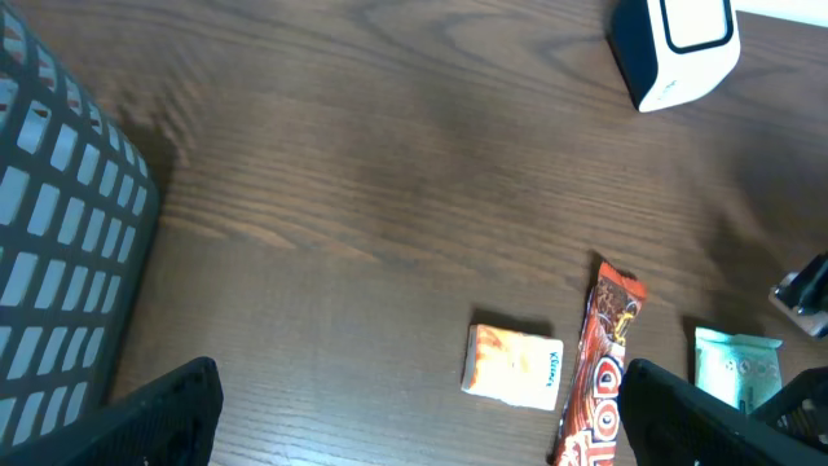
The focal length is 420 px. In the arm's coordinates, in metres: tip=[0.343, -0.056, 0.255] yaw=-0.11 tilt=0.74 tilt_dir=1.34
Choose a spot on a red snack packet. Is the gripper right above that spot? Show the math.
Red snack packet: pixel (590, 422)
Spot straight below the gripper: (379, 360)
Offset right in the picture ≈ 0.167 m
Offset up in the picture ≈ -0.046 m
Picture right, in the arm's axes = (cos(yaw), sin(yaw)) = (cos(-0.11), sin(-0.11)) = (0.994, -0.110)
Picture up, in the arm's axes = (-sin(yaw), cos(yaw)) = (0.110, 0.994)
Move = offset right · picture right + offset up · picture up = 0.167 · (0.994, -0.110) + (-0.046) · (0.110, 0.994) = (0.161, -0.064) m
Goal = tip + move = (0.343, -0.056) + (0.161, -0.064) = (0.504, -0.120) m
Distance to move = √(0.161² + (-0.064)²) = 0.173 m
Lined up (within 0.02 m)? 0.173 ≥ 0.02, so no
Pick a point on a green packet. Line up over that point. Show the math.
Green packet: pixel (738, 360)
Spot straight below the gripper: (379, 360)
Offset right in the picture ≈ 0.297 m
Offset up in the picture ≈ 0.003 m
Picture right, in the arm's axes = (cos(yaw), sin(yaw)) = (cos(-0.11), sin(-0.11)) = (0.994, -0.110)
Picture up, in the arm's axes = (-sin(yaw), cos(yaw)) = (0.110, 0.994)
Move = offset right · picture right + offset up · picture up = 0.297 · (0.994, -0.110) + 0.003 · (0.110, 0.994) = (0.296, -0.030) m
Goal = tip + move = (0.343, -0.056) + (0.296, -0.030) = (0.639, -0.086) m
Distance to move = √(0.296² + (-0.030)²) = 0.298 m
Already lined up (within 0.02 m)? 0.298 ≥ 0.02, so no
